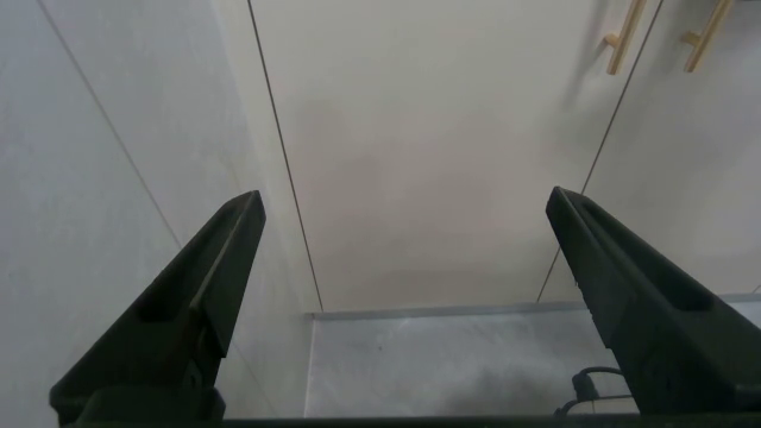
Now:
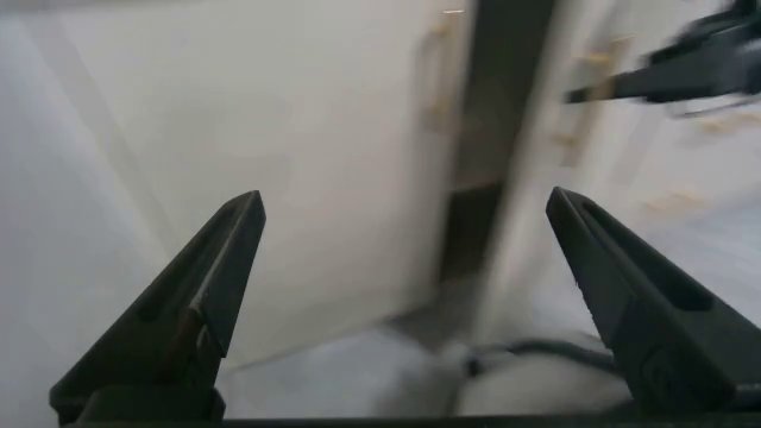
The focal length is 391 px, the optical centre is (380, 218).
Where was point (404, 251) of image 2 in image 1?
[523, 227]
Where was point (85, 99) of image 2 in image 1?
out of view
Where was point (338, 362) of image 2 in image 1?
[418, 339]
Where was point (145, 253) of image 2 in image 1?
[258, 154]
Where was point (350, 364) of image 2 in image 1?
[430, 345]
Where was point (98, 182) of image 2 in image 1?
[231, 59]
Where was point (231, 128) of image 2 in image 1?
[370, 23]
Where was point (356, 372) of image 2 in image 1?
[435, 355]
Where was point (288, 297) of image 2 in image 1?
[384, 248]
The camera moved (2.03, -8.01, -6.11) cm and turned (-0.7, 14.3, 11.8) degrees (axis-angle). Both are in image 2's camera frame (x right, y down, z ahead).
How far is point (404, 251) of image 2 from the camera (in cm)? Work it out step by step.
Match in image 1: (523, 227)
Lens distortion: small
With the camera's turn undone = (523, 227) rotated by (0.7, -14.3, -11.8) degrees = (419, 204)
Shift in y = 204 - 251 = -47 px
Pixels from centre = 204 - 218 = -14 px
Depth = (focal length * move down - pixels from centre * move ahead) / shift = (391 * (-8.01) - (-14) * (-6.11)) / (-47) = (-3131.91 - 85.54) / (-47) = -3217.45 / (-47) = 68.5 cm
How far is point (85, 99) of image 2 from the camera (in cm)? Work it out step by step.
Match in image 1: out of view, so can't triangulate
Estimated depth ~ 33.9 cm
